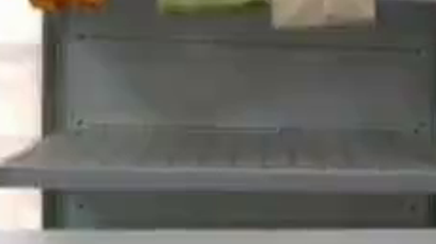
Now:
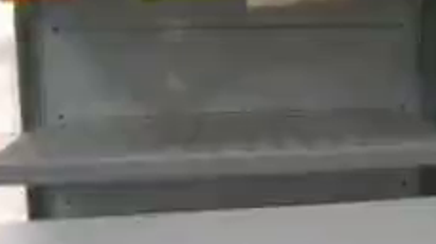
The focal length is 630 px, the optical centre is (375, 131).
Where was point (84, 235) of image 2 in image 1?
[104, 243]
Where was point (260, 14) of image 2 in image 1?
[285, 33]
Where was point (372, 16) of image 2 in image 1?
[392, 41]
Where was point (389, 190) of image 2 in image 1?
[399, 213]
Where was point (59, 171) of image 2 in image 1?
[76, 176]
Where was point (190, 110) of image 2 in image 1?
[207, 123]
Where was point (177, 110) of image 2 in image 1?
[195, 123]
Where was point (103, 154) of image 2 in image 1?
[121, 162]
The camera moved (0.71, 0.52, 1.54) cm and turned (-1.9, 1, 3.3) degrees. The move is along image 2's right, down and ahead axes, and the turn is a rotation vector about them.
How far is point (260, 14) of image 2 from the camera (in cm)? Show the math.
Match in image 1: (285, 33)
Lens distortion: small
Corrected for the turn = (285, 33) rotated by (1.9, -1, -3.3) degrees = (267, 17)
Disparity in x = 267 - 260 = 7 px, too small to triangulate
Estimated depth ≈ 147.3 cm
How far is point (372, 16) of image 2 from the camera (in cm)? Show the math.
Match in image 1: (392, 41)
Lens distortion: small
Corrected for the turn = (392, 41) rotated by (1.9, -1, -3.3) degrees = (375, 19)
Disparity in x = 375 - 372 = 3 px, too small to triangulate
Estimated depth ≈ 151.8 cm
